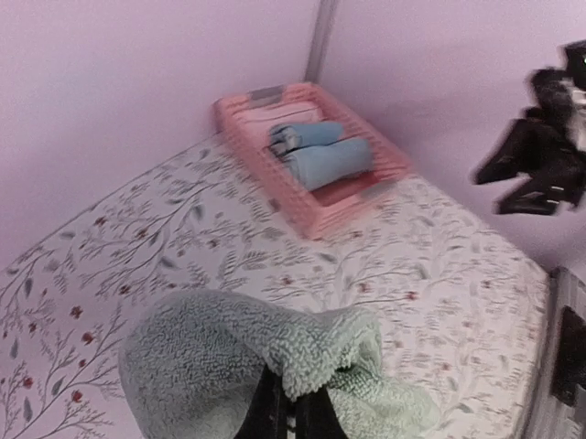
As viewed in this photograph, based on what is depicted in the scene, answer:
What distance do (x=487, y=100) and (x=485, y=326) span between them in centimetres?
39.8

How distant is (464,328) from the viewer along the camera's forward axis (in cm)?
39.8

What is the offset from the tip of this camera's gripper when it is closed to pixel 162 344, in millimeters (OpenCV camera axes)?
(-49, -2, 13)

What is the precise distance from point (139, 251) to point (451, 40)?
624mm

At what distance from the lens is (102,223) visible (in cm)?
40.9

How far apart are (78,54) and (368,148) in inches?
18.47

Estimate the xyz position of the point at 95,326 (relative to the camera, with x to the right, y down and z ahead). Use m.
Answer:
(-0.238, 0.137, 0.315)

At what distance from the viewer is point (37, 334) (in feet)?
0.936

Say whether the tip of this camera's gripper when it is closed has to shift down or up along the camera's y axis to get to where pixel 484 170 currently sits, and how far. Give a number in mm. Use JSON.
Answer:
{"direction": "up", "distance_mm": 96}

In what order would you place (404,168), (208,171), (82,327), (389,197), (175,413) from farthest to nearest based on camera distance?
(389,197), (208,171), (404,168), (82,327), (175,413)

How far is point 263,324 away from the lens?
0.323 feet

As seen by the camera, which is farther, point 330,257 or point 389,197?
point 389,197

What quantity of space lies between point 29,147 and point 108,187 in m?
0.158

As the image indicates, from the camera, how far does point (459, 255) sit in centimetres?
48.9

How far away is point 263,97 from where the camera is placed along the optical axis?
1.845 feet

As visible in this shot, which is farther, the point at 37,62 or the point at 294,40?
the point at 294,40

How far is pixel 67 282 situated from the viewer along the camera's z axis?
1.117ft

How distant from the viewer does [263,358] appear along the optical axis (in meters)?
0.090

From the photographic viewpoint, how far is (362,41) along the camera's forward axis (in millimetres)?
569

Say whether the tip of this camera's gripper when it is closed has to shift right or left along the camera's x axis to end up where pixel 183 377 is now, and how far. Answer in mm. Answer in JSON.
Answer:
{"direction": "left", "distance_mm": 40}

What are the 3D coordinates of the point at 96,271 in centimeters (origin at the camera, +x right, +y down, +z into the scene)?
(-26.0, 7.5, 36.1)

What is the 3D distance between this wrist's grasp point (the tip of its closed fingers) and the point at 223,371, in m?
0.023

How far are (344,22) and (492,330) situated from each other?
2.113 feet

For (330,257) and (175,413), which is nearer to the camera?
(175,413)

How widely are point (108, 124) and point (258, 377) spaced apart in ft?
1.360

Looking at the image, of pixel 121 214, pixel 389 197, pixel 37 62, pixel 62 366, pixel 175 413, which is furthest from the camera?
pixel 389 197

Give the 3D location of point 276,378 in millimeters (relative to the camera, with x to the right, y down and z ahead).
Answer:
(-4, 46, 79)
